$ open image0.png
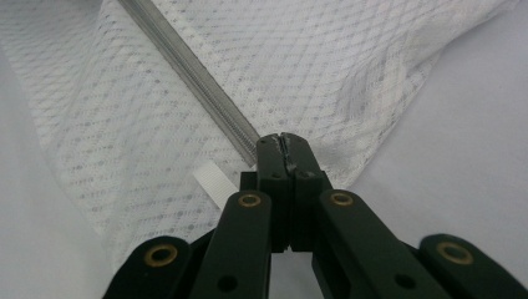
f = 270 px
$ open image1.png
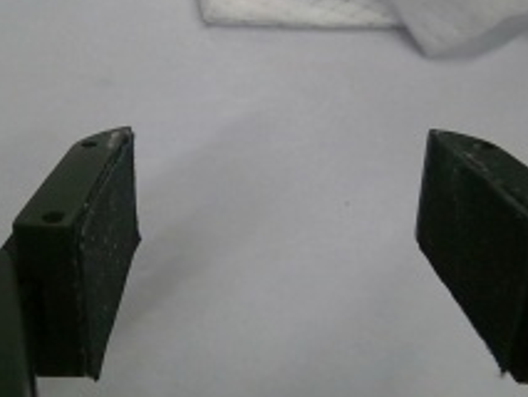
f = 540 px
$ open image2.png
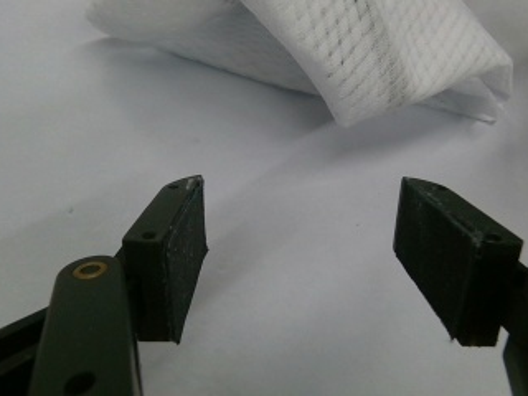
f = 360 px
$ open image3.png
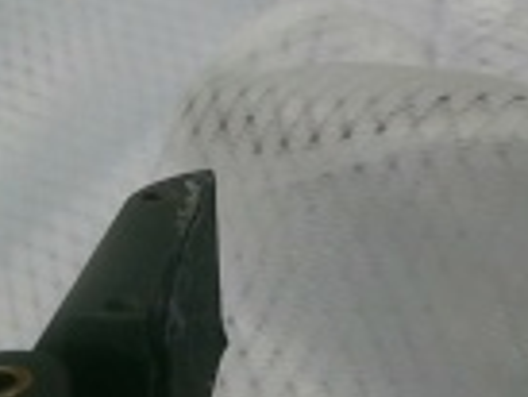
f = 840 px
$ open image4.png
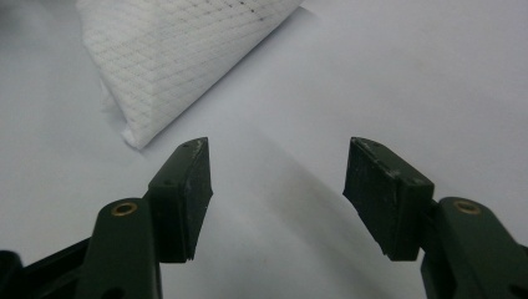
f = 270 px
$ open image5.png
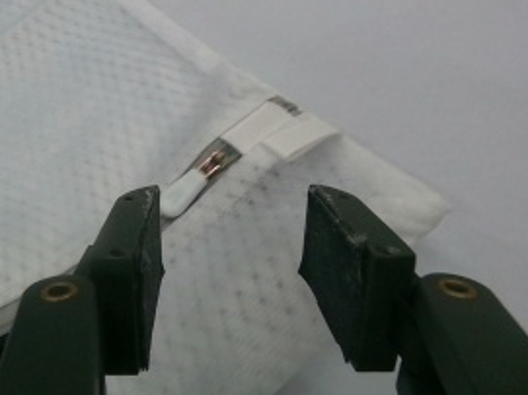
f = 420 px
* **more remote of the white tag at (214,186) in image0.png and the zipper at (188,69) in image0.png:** the zipper
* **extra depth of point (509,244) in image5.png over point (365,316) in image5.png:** 7.5 cm
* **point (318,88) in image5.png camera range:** 18.4 cm
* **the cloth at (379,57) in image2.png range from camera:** 14.3 cm
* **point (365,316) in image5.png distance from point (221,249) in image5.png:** 6.3 cm
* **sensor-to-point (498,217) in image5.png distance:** 15.7 cm
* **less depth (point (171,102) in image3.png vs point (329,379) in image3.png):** point (329,379) in image3.png
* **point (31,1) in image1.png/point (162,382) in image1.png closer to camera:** point (162,382) in image1.png
